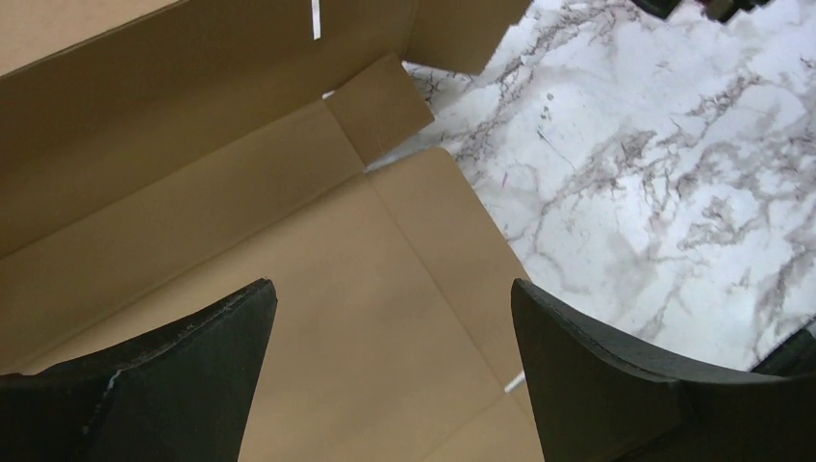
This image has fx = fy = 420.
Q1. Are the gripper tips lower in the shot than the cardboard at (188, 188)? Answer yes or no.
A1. yes

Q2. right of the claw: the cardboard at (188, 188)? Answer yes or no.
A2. no

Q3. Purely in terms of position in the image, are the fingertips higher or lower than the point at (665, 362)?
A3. higher

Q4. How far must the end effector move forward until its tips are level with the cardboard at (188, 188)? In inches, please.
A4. about 4.4 inches

